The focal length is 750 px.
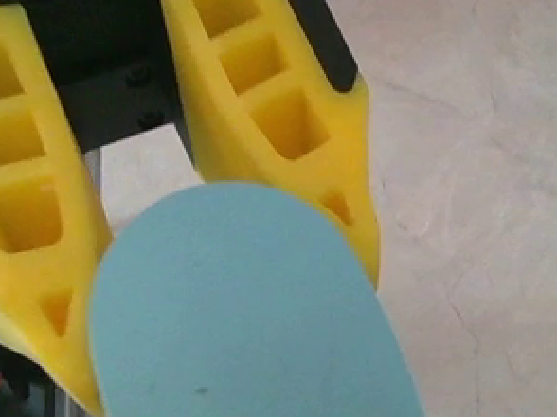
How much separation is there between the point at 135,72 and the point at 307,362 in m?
0.091

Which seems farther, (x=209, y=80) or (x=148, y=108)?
(x=148, y=108)

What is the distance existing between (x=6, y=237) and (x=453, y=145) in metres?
0.438

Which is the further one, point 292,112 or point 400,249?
point 400,249

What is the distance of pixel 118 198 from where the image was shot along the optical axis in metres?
0.582

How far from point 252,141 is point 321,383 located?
0.041 meters

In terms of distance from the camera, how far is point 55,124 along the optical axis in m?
0.116

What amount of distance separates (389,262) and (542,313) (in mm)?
100

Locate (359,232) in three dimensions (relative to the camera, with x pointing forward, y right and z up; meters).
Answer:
(0.117, 0.013, -0.004)

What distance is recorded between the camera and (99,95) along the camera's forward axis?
0.163 meters

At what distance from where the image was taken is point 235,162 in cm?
12.6

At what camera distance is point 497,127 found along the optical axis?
51.6cm

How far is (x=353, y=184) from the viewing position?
0.119 meters

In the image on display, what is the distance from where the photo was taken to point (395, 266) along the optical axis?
1.551 ft

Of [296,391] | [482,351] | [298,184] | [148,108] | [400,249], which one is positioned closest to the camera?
[296,391]

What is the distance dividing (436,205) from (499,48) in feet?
0.504

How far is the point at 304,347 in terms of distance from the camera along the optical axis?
0.099m

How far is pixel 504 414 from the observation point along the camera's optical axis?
0.398m

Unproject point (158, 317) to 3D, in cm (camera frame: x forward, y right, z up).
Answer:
(9.9, -1.6, -1.4)

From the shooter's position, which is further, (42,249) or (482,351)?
(482,351)

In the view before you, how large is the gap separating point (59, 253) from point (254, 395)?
37 mm

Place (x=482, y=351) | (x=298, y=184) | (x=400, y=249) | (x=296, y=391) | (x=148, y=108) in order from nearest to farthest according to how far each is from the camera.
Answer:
(x=296, y=391), (x=298, y=184), (x=148, y=108), (x=482, y=351), (x=400, y=249)

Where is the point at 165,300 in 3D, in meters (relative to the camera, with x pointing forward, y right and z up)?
(0.100, -0.015, -0.012)
